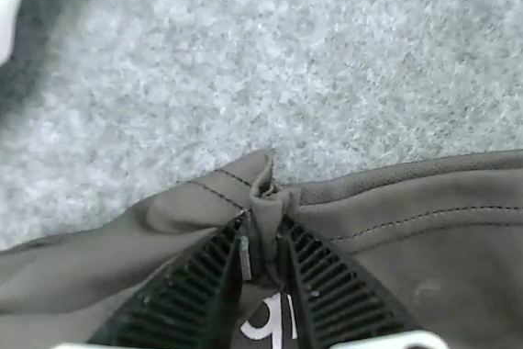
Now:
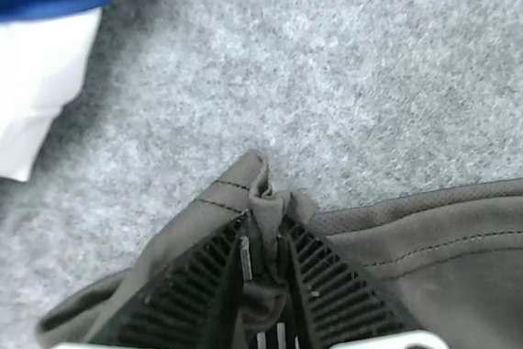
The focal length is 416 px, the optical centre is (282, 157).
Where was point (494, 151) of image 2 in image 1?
[455, 120]
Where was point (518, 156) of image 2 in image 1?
[481, 125]
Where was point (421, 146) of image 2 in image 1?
[379, 115]
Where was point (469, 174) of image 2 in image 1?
[430, 143]
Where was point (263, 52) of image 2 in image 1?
[210, 17]
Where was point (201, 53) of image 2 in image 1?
[143, 18]
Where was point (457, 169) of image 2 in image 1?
[417, 138]
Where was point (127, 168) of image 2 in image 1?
[71, 139]
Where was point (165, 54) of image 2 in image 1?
[106, 19]
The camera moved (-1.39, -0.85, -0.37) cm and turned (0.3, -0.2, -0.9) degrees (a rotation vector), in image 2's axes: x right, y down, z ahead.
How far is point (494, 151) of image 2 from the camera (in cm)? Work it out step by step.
Same point in image 1: (455, 120)
Lens distortion: small
With the camera's turn undone = (455, 120) rotated by (-0.3, 0.2, 0.9) degrees = (457, 125)
Disparity in x = 457 - 494 = -37 px
Pixels from centre = 457 - 282 = 175 px
Depth = (focal length × move right - pixels from centre × move ahead) / disparity = (416 × (-1.39) - 175 × (-0.37)) / (-37) = (-578.24 - (-64.75)) / (-37) = -513.49 / (-37) = 13.9 cm
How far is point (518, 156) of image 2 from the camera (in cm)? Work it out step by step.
Same point in image 1: (481, 125)
Lens distortion: small
With the camera's turn undone = (481, 125) rotated by (-0.3, 0.2, 0.9) degrees = (483, 130)
Disparity in x = 483 - 518 = -35 px
Pixels from centre = 483 - 282 = 201 px
Depth = (focal length × move right - pixels from centre × move ahead) / disparity = (416 × (-1.39) - 201 × (-0.37)) / (-35) = (-578.24 - (-74.37)) / (-35) = -503.87 / (-35) = 14.4 cm
